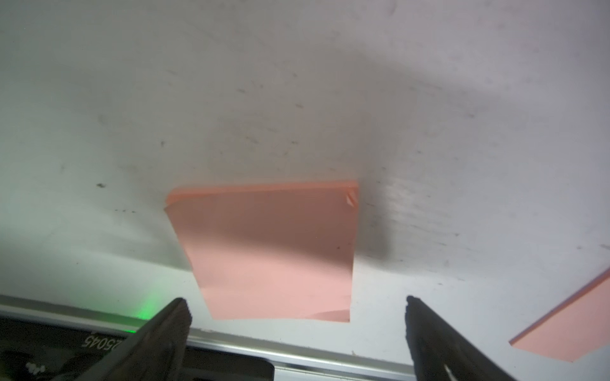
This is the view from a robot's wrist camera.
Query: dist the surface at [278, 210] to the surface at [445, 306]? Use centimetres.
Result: ~11.0 cm.
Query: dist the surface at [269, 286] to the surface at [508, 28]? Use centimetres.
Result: ~13.3 cm.
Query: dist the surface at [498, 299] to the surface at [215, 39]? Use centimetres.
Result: ~17.6 cm.
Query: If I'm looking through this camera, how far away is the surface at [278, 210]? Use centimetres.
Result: ~9.2 cm.
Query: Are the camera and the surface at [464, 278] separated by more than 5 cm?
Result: Yes.
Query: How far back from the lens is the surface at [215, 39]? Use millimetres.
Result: ~66 mm.
